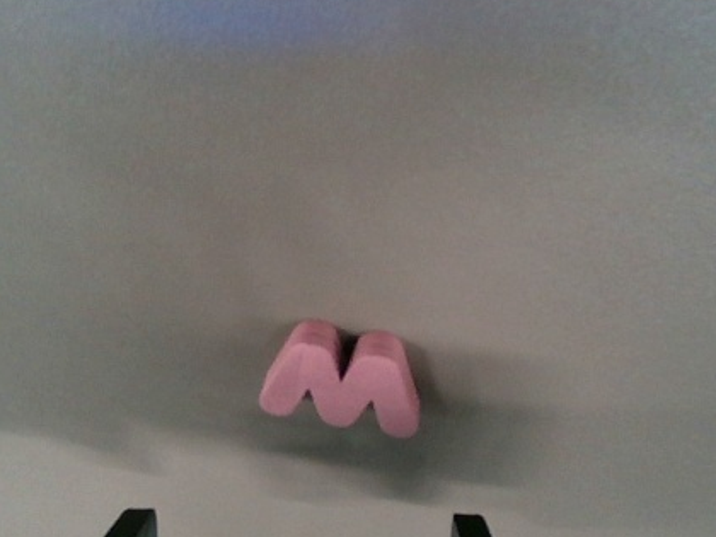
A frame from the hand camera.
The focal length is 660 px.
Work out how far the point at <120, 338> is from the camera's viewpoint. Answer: 149 mm
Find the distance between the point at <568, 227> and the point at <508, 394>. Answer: 43 mm
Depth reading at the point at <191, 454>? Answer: 171 mm
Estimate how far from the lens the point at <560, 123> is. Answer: 107 mm
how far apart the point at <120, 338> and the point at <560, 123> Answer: 104 mm
